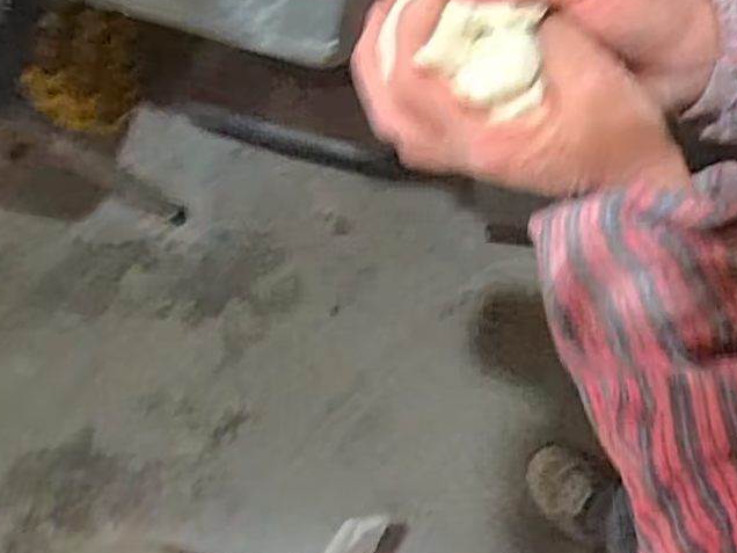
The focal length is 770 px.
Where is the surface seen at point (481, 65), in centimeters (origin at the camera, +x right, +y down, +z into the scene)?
(4.2, -7.9, 27.9)

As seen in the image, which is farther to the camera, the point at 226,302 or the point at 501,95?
the point at 226,302

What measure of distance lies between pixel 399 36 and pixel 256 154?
4.117ft

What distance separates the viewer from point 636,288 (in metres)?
0.291

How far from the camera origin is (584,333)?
0.995 feet

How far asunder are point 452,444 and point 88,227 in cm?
80.2

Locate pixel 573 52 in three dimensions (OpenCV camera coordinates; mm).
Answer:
(76, -83, 272)

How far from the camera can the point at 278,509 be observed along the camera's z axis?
55.15 inches

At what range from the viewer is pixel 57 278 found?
159.5 cm

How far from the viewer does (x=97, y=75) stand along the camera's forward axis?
4.653ft

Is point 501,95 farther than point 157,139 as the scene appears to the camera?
No

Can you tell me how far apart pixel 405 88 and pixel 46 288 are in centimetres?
141.6

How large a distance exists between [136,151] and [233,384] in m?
0.459

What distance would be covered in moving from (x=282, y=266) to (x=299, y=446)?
31.9 cm

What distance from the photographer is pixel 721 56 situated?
0.283 m

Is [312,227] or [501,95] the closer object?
[501,95]

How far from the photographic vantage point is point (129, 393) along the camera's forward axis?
150.9cm

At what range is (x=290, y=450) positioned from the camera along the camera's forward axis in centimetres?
142.6

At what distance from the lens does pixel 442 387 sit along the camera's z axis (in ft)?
4.584

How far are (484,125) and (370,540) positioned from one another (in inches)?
29.69

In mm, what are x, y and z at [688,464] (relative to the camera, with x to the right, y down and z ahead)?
(120, 71, 280)
